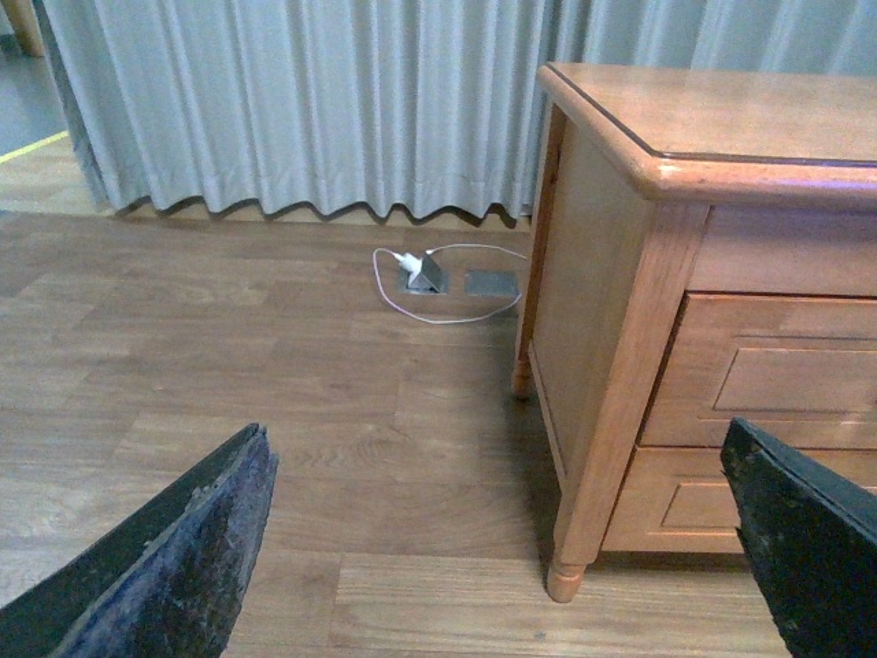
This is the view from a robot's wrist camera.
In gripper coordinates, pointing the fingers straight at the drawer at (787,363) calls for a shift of 261 millimeters to the right and 162 millimeters down.
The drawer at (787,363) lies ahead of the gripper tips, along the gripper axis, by 275 millimeters.
